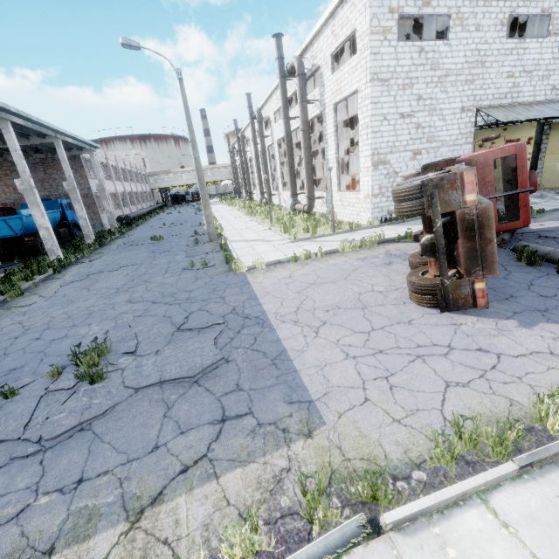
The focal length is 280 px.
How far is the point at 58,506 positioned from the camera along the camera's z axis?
3102 millimetres

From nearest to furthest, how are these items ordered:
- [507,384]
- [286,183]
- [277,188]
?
[507,384]
[286,183]
[277,188]

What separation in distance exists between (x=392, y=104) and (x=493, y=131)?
6.36m

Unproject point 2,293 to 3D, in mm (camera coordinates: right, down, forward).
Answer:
(-11216, 548, 11305)

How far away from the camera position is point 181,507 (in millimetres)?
2936

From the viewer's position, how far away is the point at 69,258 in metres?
16.0

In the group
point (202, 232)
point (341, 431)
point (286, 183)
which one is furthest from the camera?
point (286, 183)

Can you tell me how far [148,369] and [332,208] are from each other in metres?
12.0

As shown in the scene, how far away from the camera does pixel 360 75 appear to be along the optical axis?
13906 mm

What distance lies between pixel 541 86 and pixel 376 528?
23376 mm

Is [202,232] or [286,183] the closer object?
[202,232]

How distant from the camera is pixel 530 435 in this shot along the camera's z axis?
10.5 ft

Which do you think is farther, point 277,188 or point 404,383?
point 277,188

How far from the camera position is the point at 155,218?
39.2 metres

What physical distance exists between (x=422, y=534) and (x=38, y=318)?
10.6 meters

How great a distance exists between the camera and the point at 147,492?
3127mm

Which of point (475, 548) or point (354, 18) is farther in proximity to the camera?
point (354, 18)

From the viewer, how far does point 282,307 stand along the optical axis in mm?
7156

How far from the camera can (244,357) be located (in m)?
5.32

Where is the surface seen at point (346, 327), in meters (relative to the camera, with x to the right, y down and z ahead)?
(1.40, 1.02, 5.87)

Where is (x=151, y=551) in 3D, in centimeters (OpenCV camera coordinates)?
(-119, 253, 260)

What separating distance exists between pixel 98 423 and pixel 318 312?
463cm

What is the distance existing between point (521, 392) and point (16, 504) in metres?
6.38
